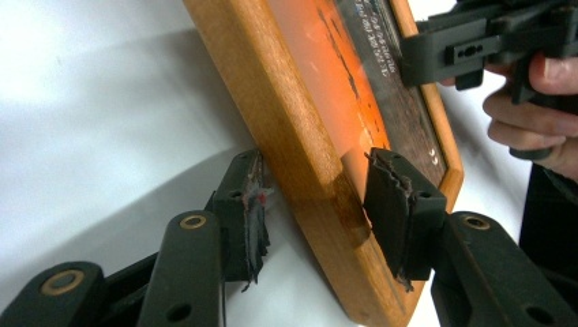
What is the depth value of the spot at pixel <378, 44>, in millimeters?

approximately 143 millimeters

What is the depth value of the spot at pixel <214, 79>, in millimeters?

approximately 132 millimeters

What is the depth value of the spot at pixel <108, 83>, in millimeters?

approximately 105 millimeters

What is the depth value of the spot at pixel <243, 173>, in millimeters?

approximately 81 millimeters

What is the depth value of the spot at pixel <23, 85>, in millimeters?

approximately 91 millimeters

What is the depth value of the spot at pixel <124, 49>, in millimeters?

approximately 114 millimeters

